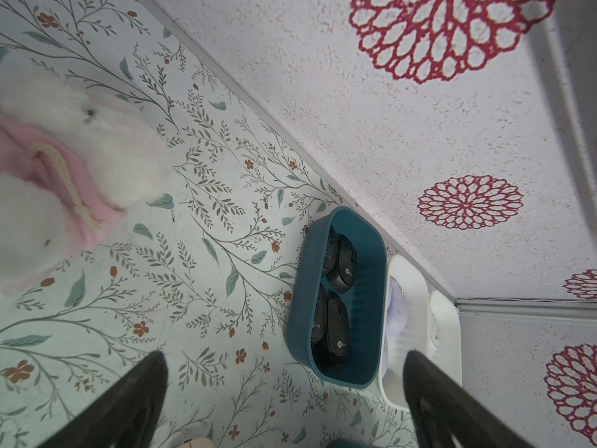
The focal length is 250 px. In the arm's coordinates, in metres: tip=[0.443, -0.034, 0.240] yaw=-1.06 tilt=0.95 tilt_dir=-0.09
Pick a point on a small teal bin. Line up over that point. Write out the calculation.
Small teal bin: at (354, 374)
Where the gripper would land: (155, 319)
Gap right in the image ~ 0.280 m
Gap up in the image ~ -0.089 m
Image right, in the arm's axes = (cos(yaw), sin(yaw)) = (cos(-1.06), sin(-1.06)) = (0.489, -0.872)
Image up, in the arm's axes = (-sin(yaw), cos(yaw)) = (0.872, 0.489)
Move = gap right * image right + gap up * image up = 0.280 * (0.489, -0.872) + (-0.089) * (0.872, 0.489) = (0.059, -0.288) m
Target = tip + move = (0.443, -0.034) + (0.059, -0.288) = (0.502, -0.322) m
Length of the move = sqrt(0.059**2 + (-0.288)**2) = 0.294 m
Lined up to begin with (within 0.02 m)? 0.294 >= 0.02, so no
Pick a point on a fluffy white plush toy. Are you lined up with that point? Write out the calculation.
Fluffy white plush toy: at (50, 167)
Where the gripper would land: (155, 319)
Gap right in the image ~ -0.095 m
Gap up in the image ~ 0.100 m
Image right, in the arm's axes = (cos(yaw), sin(yaw)) = (cos(-1.06), sin(-1.06)) = (0.489, -0.872)
Image up, in the arm's axes = (-sin(yaw), cos(yaw)) = (0.872, 0.489)
Move = gap right * image right + gap up * image up = -0.095 * (0.489, -0.872) + 0.100 * (0.872, 0.489) = (0.041, 0.132) m
Target = tip + move = (0.443, -0.034) + (0.041, 0.132) = (0.484, 0.098) m
Length of the move = sqrt(0.041**2 + 0.132**2) = 0.138 m
Lined up (within 0.02 m)? 0.138 >= 0.02, so no
